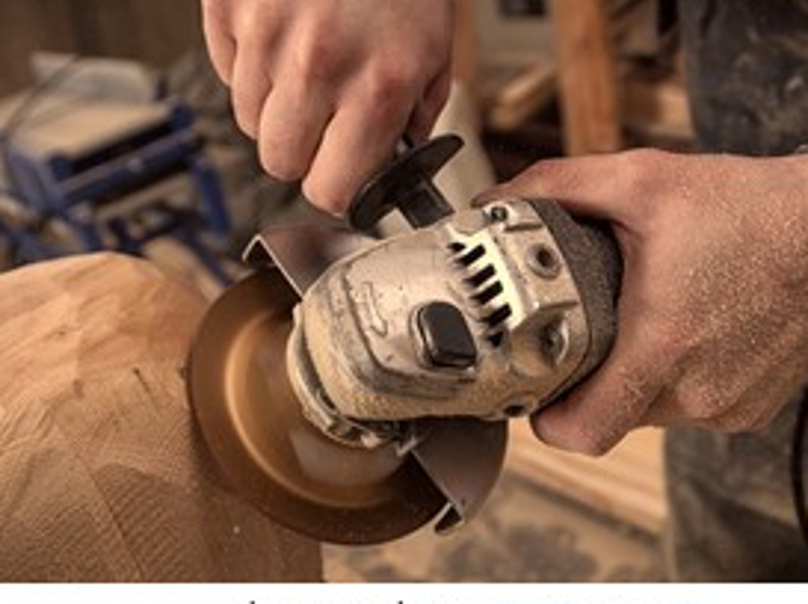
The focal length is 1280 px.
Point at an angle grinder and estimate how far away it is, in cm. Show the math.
Pixel: (398, 353)
Edge pixels: (220, 466), (605, 226)
Size in the image = sqrt((605 - 220)^2 + (466 - 226)^2) = 454 px
Real size: about 15.8 cm
Depth = focal length * real size / size in the image = 1280 * 15.8 / 454 = 44.5 cm
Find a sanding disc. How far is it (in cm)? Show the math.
Pixel: (285, 433)
Edge pixels: (202, 321), (380, 540)
Size in the image = sqrt((380 - 202)^2 + (540 - 321)^2) = 282 px
Real size: about 11.6 cm
Depth = focal length * real size / size in the image = 1280 * 11.6 / 282 = 52.7 cm
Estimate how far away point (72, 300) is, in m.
0.55
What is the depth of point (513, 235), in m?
0.42
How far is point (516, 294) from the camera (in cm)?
41.5
